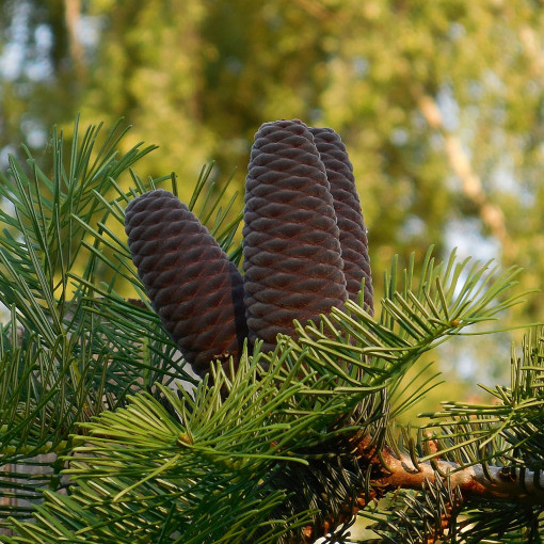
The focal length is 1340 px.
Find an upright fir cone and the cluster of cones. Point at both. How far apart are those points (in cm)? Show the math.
Upright fir cone: pixel (288, 234), depth ≈ 59.7 cm
Cluster of cones: pixel (274, 249), depth ≈ 59.6 cm
Offset in the image plane ≈ 0.9 cm
Depth offset = 59.7 − 59.6 = 0.1 cm
Total distance = √(offset in the image plane² + depth offset²) = √(0.9² + 0.1²) = 0.9 cm
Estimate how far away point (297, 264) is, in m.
0.593
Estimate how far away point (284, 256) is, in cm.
59.5
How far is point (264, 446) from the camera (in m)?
0.545
